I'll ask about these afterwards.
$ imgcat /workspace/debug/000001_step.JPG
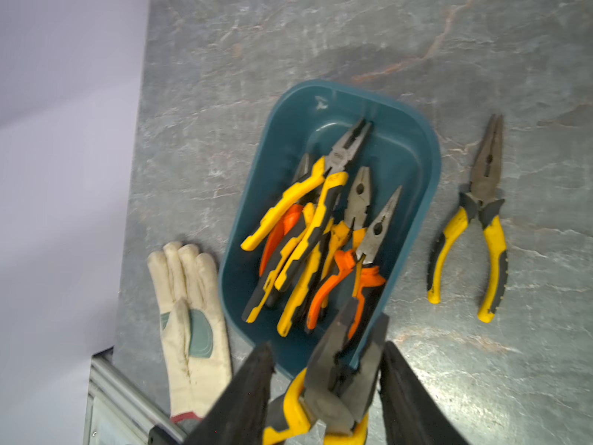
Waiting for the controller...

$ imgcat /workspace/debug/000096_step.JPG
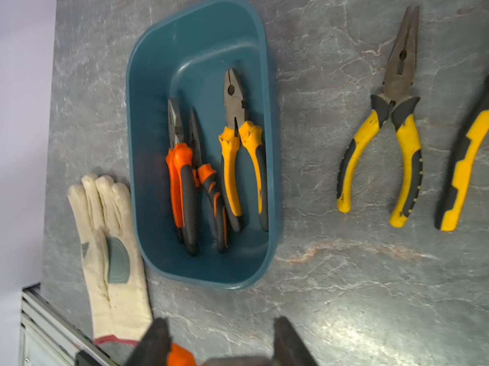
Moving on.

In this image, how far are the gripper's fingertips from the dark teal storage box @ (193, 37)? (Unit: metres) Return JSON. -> {"value_m": 0.276}
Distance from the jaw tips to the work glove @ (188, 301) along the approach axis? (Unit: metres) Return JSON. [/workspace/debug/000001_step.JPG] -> {"value_m": 0.218}
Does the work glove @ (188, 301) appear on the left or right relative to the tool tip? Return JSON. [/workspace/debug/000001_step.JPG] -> {"value": "left"}
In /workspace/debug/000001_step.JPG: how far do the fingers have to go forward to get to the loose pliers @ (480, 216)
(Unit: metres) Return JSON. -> {"value_m": 0.129}
